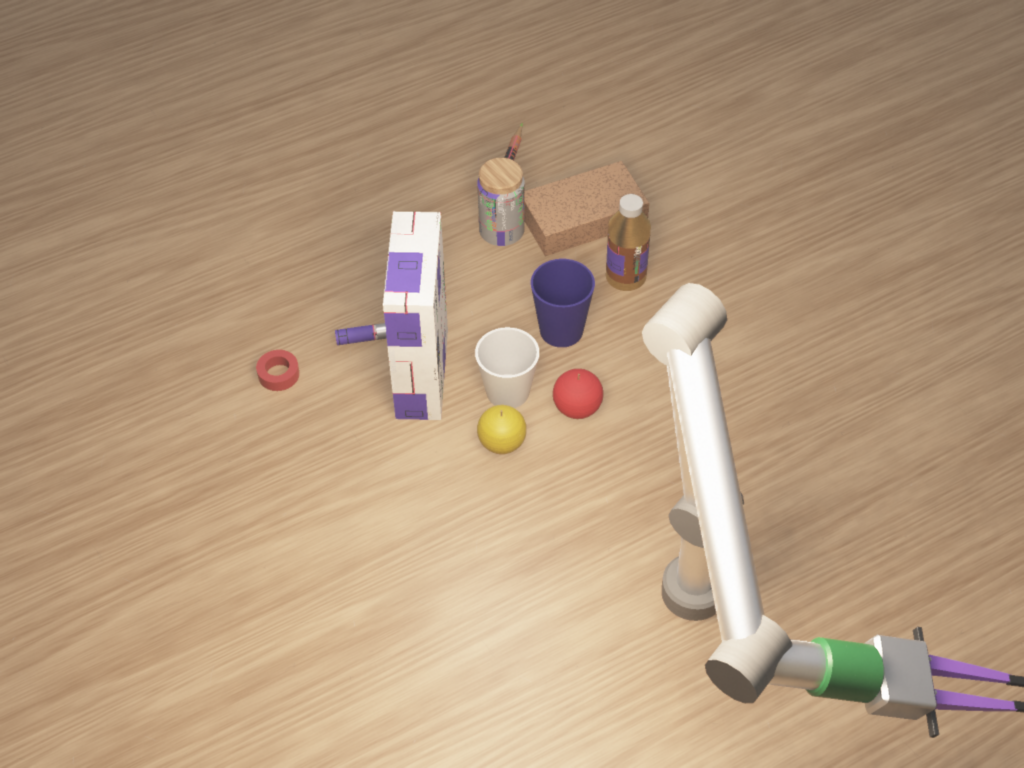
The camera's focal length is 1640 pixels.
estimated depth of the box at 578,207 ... 2.29 m
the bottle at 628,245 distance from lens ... 2.17 m
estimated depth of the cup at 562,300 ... 2.20 m
